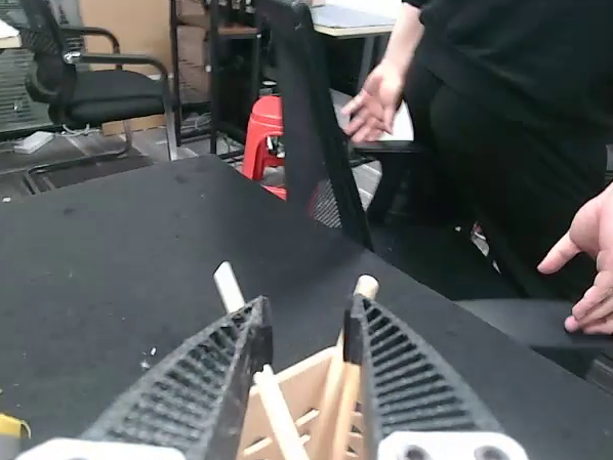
Operator: Camera distance of the point at (73, 363)?
Robot: around 34.5 cm
Operator: I'd like to know the distance between the point at (73, 363) and the point at (54, 160).
Robot: around 164.0 cm
Operator: Now determine: the point at (562, 447) or the point at (260, 113), which is farther from the camera?
Robot: the point at (260, 113)
Operator: Am I right that the point at (210, 245) is closer to the camera than the point at (550, 395), or not? (Y/N)
Robot: N
